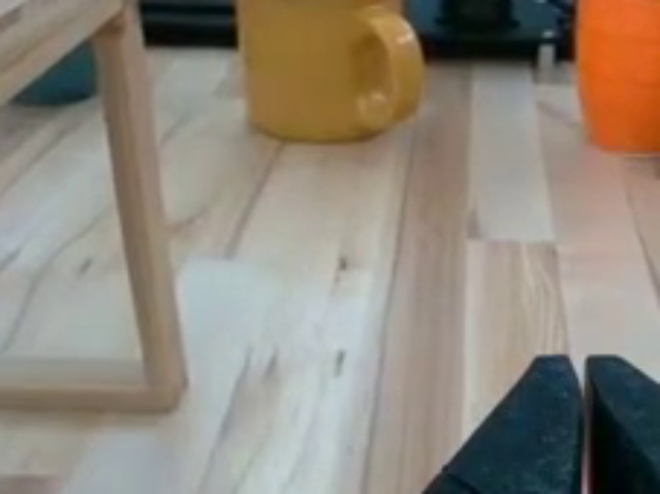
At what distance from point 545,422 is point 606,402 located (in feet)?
0.033

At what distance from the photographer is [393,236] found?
0.490 m

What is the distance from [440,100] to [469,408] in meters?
0.339

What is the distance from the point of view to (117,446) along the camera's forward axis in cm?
36.3

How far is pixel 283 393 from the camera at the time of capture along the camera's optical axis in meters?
0.383

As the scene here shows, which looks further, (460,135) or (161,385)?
(460,135)

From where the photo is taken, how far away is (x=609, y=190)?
0.530 metres

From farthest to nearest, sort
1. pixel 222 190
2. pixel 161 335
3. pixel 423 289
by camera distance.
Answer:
1. pixel 222 190
2. pixel 423 289
3. pixel 161 335

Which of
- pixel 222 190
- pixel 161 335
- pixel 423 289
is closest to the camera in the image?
pixel 161 335

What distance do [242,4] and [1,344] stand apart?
0.264 metres

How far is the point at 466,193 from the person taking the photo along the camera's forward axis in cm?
53.2

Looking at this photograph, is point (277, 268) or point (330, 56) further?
point (330, 56)

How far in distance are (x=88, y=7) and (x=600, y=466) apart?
220 mm

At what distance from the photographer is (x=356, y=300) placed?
1.440ft

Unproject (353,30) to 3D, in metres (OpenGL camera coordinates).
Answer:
(0.016, 0.129, -0.565)

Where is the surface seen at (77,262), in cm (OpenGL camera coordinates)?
(-11.8, -0.7, -47.6)

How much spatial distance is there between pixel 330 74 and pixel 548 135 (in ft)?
0.484

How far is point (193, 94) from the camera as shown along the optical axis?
679 millimetres

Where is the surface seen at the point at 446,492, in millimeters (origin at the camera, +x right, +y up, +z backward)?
(9, -19, -72)

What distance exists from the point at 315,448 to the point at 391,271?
0.128 meters

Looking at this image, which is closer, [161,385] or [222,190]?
[161,385]

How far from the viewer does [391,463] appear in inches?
13.62

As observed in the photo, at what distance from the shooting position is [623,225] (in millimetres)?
490
